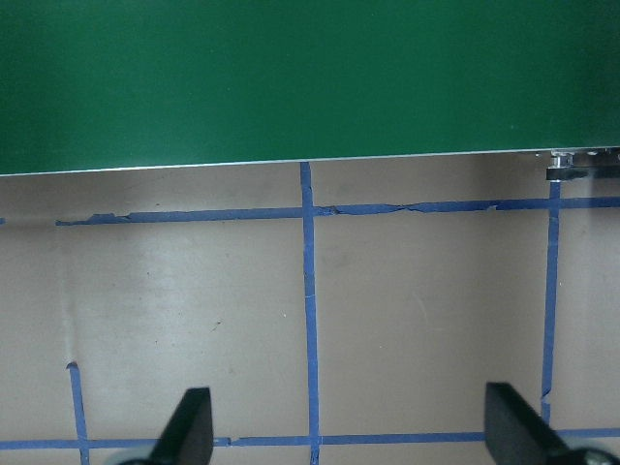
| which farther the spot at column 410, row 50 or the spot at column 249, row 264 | the spot at column 249, row 264 |
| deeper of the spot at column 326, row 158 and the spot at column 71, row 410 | the spot at column 71, row 410 |
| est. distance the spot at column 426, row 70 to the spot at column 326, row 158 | 10 cm |
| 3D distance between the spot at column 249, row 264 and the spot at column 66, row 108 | 21 cm |
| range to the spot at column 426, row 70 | 35 cm |
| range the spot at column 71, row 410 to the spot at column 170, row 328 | 14 cm |
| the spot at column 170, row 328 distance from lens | 46 cm |
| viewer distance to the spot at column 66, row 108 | 36 cm |
